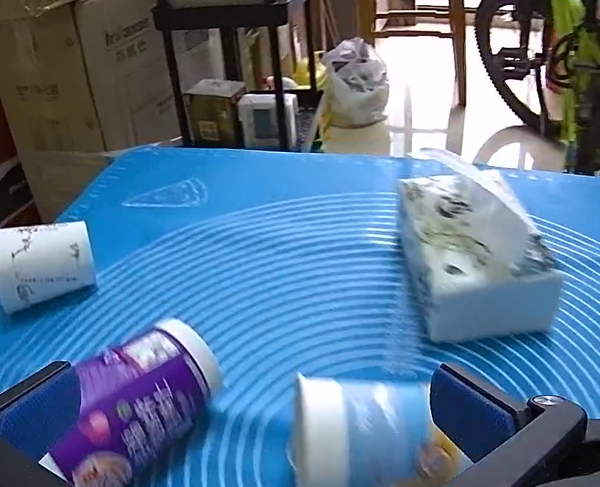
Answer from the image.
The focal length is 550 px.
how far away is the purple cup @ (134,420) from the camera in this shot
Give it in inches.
9.9
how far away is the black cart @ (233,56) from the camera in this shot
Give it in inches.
43.1
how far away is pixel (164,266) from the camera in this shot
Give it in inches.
17.2
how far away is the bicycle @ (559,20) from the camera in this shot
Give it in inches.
41.3
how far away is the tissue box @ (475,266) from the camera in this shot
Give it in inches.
12.9
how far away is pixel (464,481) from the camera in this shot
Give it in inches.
2.7
